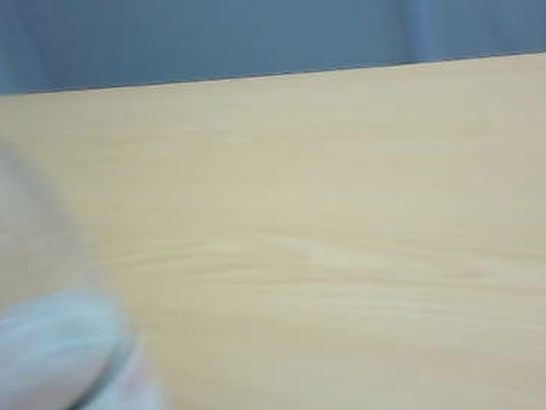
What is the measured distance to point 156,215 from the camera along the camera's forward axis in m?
0.555

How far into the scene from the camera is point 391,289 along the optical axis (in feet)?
1.287

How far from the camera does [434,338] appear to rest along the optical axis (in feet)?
1.142

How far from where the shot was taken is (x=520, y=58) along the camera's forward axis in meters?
0.672

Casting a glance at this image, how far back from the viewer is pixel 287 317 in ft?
1.284

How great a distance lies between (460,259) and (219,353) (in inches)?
5.95

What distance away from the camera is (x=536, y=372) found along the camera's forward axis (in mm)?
312

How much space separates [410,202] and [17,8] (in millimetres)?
2463

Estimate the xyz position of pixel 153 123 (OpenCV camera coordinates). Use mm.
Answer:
(-139, -95, 776)

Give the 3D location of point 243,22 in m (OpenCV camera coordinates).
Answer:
(-0.096, -0.588, 2.157)

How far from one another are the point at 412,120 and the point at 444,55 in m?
1.436

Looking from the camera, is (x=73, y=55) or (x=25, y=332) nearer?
(x=25, y=332)

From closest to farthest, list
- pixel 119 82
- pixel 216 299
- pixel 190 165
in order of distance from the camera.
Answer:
pixel 216 299
pixel 190 165
pixel 119 82

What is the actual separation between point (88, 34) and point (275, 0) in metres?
0.797

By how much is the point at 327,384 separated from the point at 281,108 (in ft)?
1.378

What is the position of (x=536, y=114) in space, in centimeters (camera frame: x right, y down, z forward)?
(21.4, -7.4, 55.2)

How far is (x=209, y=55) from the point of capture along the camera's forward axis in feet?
7.467

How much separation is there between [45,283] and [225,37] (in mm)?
2111

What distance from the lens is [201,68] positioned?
2313 mm

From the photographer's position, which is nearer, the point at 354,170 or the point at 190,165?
the point at 354,170

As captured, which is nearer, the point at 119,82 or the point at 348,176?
the point at 348,176

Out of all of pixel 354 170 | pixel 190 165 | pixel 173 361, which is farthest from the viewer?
pixel 190 165

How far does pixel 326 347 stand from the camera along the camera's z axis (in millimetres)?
361
